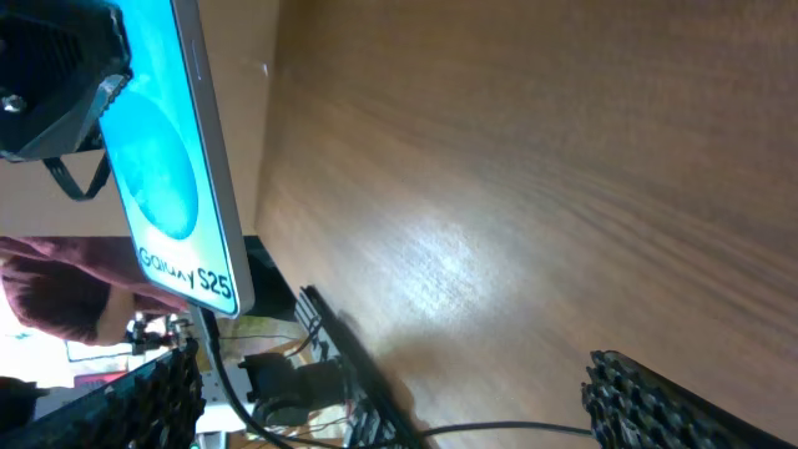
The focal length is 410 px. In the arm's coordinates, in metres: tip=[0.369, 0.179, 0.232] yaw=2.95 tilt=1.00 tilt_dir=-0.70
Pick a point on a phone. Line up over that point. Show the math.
Phone: pixel (158, 120)
Where the gripper would land: (723, 282)
Gap right in the picture ≈ -0.070 m
Gap up in the picture ≈ 0.067 m
Picture right, in the arm's axes = (cos(yaw), sin(yaw)) = (cos(2.95), sin(2.95)) = (-0.982, 0.190)
Picture up, in the arm's axes = (-sin(yaw), cos(yaw)) = (-0.190, -0.982)
Move = gap right * picture right + gap up * picture up = -0.070 * (-0.982, 0.190) + 0.067 * (-0.190, -0.982) = (0.056, -0.079) m
New position = tip + move = (0.369, 0.179) + (0.056, -0.079) = (0.425, 0.100) m
Length of the move = sqrt(0.056^2 + (-0.079)^2) = 0.097 m
Already lined up (within 0.02 m)? 0.097 >= 0.02, so no
